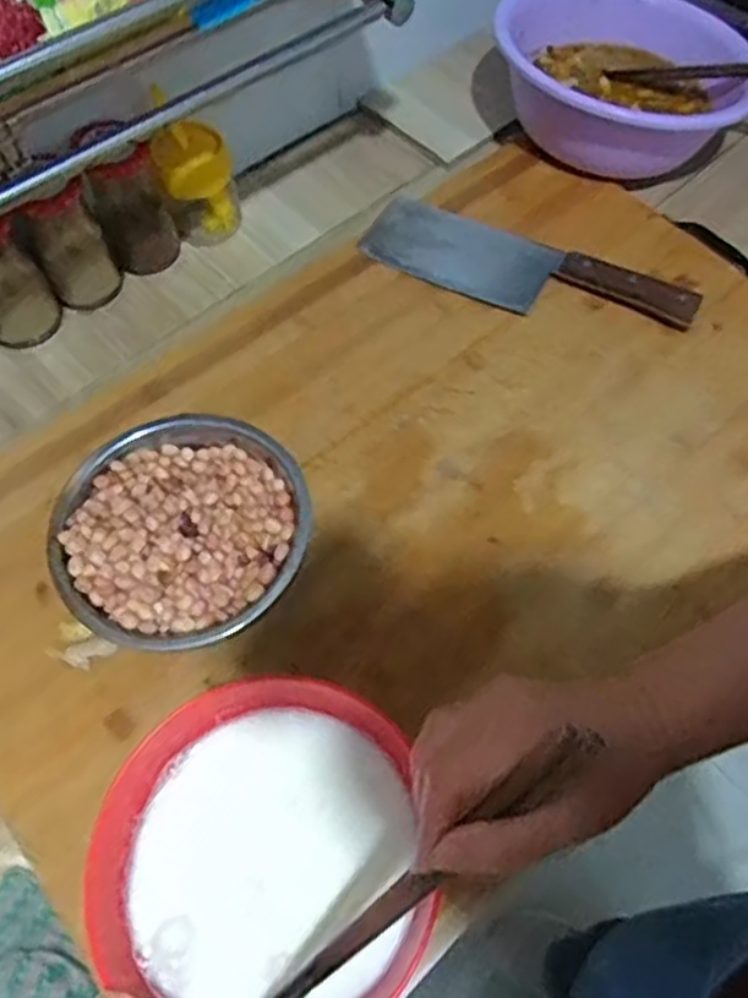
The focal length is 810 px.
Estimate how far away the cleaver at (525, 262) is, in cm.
70.9
